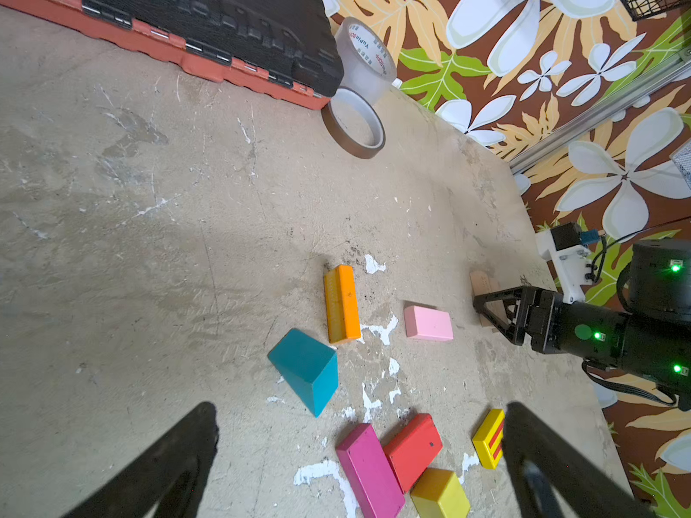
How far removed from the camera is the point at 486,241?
0.496 m

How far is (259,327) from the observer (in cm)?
21.9

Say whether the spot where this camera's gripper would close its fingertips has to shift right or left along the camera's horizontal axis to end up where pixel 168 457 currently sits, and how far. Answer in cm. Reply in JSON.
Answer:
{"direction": "left", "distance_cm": 4.7}

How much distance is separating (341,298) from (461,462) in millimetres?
206

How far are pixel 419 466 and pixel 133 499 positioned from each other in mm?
234

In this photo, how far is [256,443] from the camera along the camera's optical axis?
0.192 m

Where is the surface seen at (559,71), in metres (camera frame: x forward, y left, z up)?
(0.548, -0.423, 0.347)

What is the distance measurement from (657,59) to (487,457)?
789 millimetres

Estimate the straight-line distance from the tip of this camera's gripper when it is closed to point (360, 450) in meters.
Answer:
0.146

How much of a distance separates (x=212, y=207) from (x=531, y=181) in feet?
2.733

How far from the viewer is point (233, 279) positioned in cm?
22.0

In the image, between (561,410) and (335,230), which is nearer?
(335,230)

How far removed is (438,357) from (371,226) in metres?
0.157

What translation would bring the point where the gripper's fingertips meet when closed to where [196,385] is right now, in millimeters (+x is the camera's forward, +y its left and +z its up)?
(90, 95, -23)

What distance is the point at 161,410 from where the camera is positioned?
0.561 ft

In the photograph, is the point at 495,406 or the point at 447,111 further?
the point at 447,111

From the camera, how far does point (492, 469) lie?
30.9cm

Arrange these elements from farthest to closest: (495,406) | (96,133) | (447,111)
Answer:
(447,111) > (495,406) > (96,133)

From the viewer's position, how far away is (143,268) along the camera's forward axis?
19.0 centimetres

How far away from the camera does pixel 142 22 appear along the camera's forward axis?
8.38 inches

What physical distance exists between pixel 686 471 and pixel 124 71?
0.956 m

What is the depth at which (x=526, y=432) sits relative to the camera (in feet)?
0.264

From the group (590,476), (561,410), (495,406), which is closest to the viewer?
(590,476)

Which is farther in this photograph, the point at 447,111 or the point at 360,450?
the point at 447,111

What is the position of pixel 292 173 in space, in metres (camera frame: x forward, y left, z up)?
(0.291, 0.052, 0.079)

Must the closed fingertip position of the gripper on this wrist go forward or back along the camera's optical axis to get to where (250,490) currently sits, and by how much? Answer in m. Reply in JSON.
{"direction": "forward", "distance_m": 0.087}

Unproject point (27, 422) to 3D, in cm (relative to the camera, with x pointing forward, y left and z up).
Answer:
(14.3, 14.7, -7.1)
